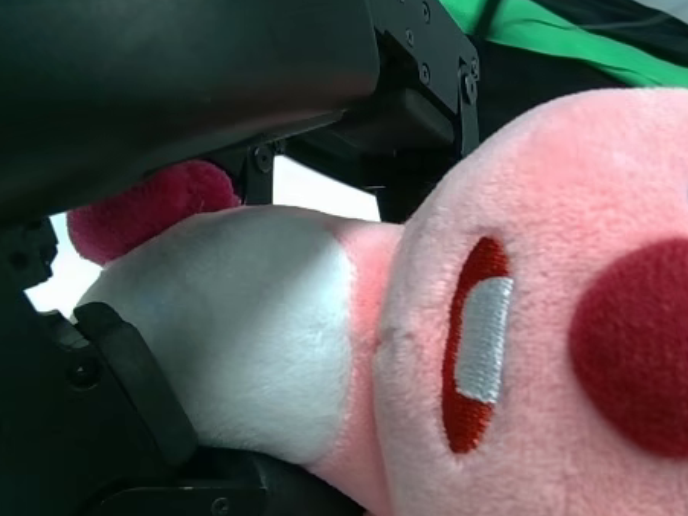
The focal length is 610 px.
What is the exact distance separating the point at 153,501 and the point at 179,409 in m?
0.013

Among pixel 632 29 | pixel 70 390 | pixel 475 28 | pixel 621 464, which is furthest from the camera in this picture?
pixel 632 29

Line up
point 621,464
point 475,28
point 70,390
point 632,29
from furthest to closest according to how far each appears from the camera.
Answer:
point 632,29 > point 475,28 > point 70,390 > point 621,464

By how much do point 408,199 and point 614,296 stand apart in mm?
76

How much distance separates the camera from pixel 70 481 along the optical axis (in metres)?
0.083

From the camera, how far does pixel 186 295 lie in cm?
9.7

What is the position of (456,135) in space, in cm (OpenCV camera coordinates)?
(2.6, -2.8, 13.5)

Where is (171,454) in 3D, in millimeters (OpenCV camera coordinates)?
(-25, 28, 89)

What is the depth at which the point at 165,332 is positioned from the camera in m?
0.095

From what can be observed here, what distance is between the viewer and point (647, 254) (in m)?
0.063

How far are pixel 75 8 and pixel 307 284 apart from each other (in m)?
0.049

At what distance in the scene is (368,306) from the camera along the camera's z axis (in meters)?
0.091

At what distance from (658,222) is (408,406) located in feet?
0.125

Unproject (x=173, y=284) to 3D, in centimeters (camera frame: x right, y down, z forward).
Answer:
(-2.7, 0.4, 9.8)

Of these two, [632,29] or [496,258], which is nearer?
[496,258]

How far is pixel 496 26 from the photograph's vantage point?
2.291ft

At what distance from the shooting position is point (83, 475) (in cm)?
8.4

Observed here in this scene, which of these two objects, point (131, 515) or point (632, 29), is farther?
point (632, 29)

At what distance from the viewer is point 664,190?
2.67 inches

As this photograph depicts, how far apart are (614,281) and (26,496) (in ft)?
0.251

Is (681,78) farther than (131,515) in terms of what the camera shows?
Yes

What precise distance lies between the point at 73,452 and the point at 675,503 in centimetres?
7.4

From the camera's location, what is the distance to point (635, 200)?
68 millimetres
